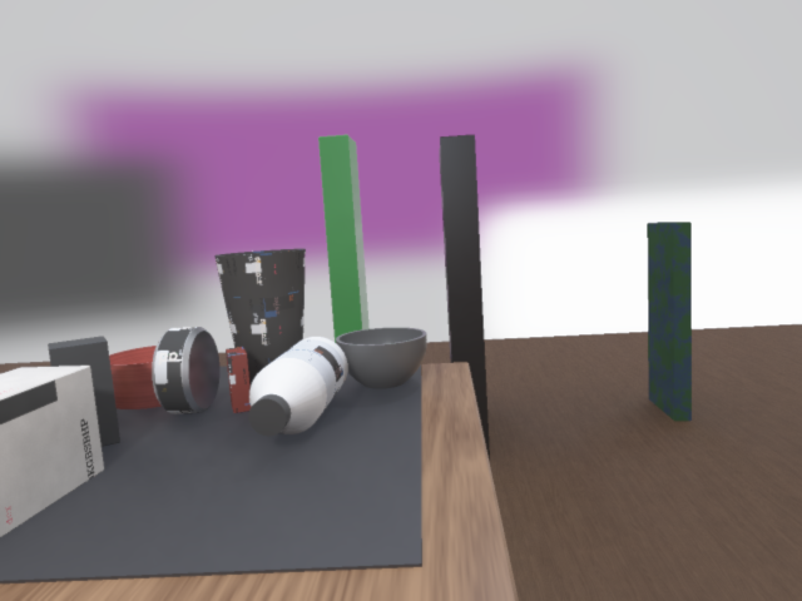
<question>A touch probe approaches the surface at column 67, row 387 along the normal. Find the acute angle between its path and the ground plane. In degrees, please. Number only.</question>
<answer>0</answer>
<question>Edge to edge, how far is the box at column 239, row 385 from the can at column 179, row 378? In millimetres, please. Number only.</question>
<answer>15</answer>
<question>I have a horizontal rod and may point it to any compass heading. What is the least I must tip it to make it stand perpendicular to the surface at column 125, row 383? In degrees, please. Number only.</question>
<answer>2</answer>
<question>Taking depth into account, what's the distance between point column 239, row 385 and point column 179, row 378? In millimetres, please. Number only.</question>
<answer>57</answer>
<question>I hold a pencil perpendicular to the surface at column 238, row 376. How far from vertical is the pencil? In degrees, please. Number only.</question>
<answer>90</answer>
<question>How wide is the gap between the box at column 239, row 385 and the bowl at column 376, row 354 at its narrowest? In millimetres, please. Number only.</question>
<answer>96</answer>
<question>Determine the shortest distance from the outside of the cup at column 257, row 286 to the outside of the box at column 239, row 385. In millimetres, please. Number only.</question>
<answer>14</answer>
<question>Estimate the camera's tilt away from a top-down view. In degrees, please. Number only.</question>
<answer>83</answer>
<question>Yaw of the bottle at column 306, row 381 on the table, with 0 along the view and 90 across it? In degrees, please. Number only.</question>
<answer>7</answer>
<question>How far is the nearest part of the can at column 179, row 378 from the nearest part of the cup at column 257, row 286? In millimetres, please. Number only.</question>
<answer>21</answer>
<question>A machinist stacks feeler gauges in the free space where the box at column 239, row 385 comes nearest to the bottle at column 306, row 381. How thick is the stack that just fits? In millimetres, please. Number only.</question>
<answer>26</answer>
